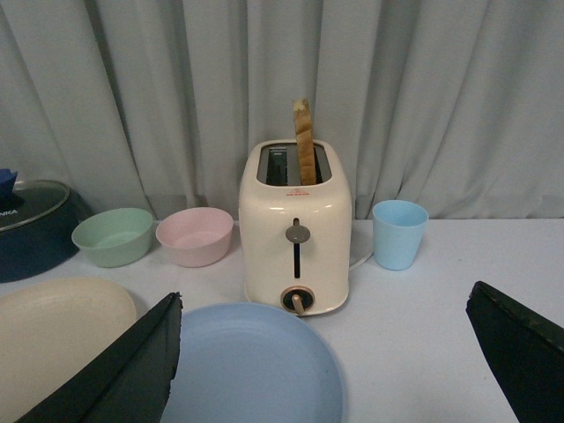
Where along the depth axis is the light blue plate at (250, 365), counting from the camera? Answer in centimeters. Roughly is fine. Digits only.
37
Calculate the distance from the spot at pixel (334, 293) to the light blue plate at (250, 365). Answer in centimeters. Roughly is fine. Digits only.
12
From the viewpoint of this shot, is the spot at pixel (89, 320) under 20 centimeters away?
no
